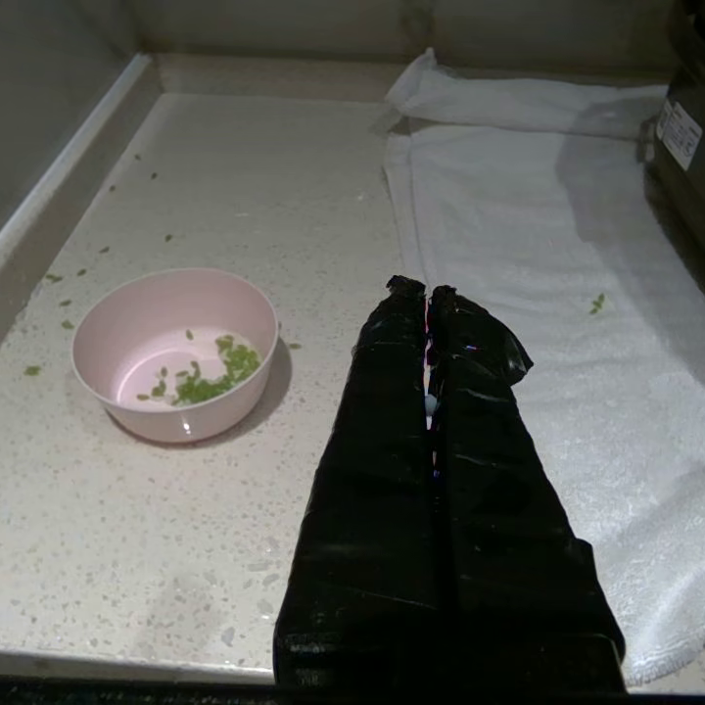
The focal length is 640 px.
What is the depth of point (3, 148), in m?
0.440
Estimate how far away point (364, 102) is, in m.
0.678
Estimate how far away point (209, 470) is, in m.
0.365
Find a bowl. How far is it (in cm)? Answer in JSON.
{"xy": [156, 329], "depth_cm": 42.1}
